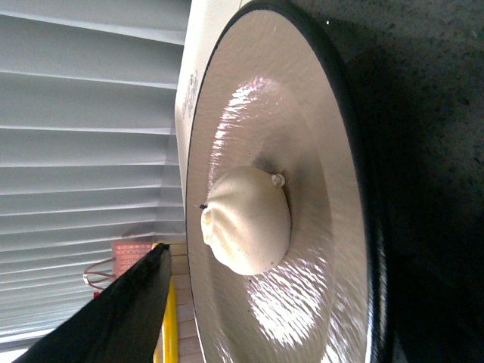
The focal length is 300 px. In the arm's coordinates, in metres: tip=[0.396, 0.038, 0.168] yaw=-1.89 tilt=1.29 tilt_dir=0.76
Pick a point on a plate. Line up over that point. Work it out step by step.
Plate: at (274, 113)
Where the gripper would land: (398, 242)
Error right in the picture ≈ -0.054 m
Error up in the picture ≈ 0.057 m
Picture right, in the arm's axes = (cos(yaw), sin(yaw)) = (cos(-1.89), sin(-1.89)) = (-0.314, -0.949)
Picture up, in the arm's axes = (-sin(yaw), cos(yaw)) = (0.949, -0.314)
Move = error right × picture right + error up × picture up = -0.054 × (-0.314, -0.949) + 0.057 × (0.949, -0.314) = (0.071, 0.033) m
Goal = tip + move = (0.396, 0.038) + (0.071, 0.033) = (0.467, 0.071) m
Length of the move = √(0.071² + 0.033²) = 0.078 m
Lined up to begin with (within 0.02 m)? 0.078 ≥ 0.02, so no
